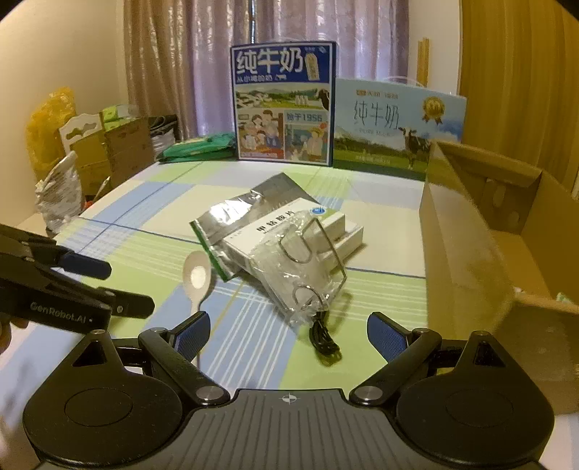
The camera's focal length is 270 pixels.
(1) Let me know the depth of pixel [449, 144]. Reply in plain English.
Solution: That's 322 mm.
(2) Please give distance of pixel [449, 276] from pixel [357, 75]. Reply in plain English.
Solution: Estimated: 1367 mm.
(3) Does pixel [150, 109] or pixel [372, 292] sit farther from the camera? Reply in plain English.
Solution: That would be pixel [150, 109].
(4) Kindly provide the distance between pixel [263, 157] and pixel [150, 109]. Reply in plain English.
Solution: Around 1543 mm, point to point.
